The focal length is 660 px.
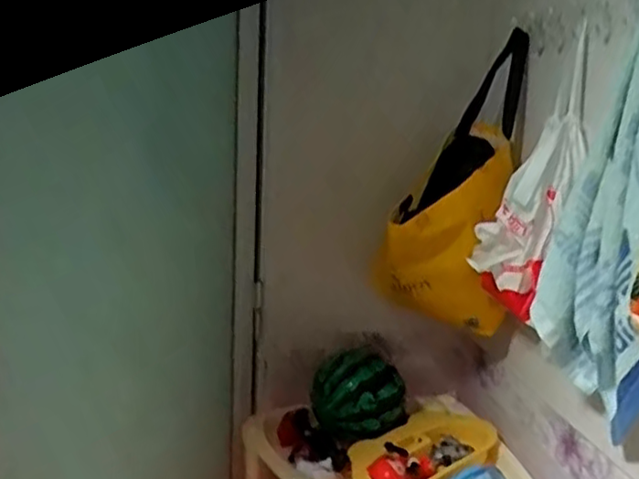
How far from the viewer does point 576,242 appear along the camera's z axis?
0.730 m

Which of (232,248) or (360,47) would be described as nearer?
(232,248)

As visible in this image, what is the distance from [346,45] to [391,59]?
139mm

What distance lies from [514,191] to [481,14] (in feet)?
2.616

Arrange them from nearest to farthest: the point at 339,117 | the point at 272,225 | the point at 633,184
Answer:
the point at 633,184 < the point at 272,225 < the point at 339,117

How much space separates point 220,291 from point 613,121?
59.6 cm

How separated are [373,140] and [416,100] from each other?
16.3 cm

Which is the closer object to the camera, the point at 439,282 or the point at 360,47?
the point at 439,282

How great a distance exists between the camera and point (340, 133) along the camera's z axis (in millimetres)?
1254

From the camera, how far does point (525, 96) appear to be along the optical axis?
99.2 cm

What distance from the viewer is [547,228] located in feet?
2.706

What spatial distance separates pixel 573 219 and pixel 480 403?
0.467 metres

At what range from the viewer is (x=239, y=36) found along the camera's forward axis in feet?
3.156

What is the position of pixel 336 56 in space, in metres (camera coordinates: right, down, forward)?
(0.032, -0.342, 1.237)

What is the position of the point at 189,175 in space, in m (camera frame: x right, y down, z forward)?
(-0.162, -0.080, 0.826)

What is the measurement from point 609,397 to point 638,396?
6.8cm

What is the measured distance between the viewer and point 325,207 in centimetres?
122.1

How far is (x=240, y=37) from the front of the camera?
3.169 feet

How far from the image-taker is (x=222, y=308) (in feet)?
3.400

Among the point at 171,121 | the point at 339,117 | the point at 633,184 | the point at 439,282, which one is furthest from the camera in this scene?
the point at 339,117

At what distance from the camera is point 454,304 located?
0.968 metres

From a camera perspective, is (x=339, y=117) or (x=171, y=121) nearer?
(x=171, y=121)

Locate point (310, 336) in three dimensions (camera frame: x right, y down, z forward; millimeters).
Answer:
(-17, 179, 1216)
